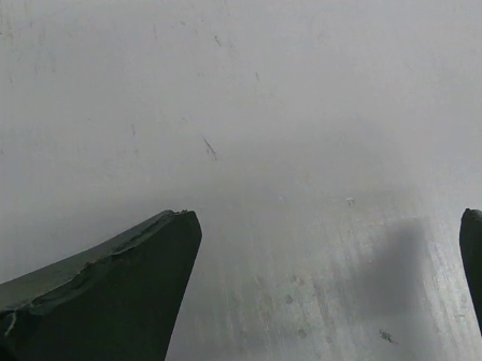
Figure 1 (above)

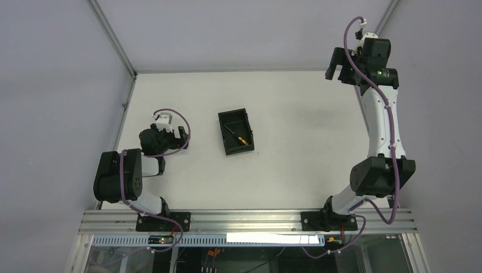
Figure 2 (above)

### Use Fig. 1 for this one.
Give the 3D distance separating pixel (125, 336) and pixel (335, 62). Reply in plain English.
Roughly 4.9 inches in a straight line.

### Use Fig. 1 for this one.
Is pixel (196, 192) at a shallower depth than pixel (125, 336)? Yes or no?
No

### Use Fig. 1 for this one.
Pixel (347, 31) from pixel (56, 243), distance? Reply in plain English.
5.1 inches or so.

